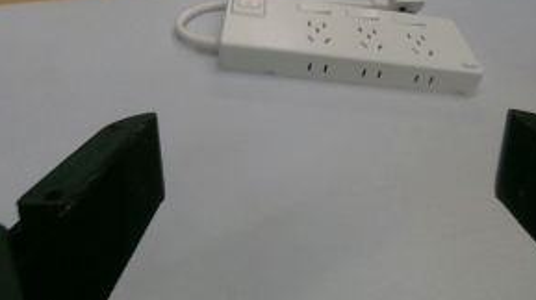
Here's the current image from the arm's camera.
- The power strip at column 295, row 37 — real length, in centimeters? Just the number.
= 21.0
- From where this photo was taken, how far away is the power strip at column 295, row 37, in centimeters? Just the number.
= 31.9
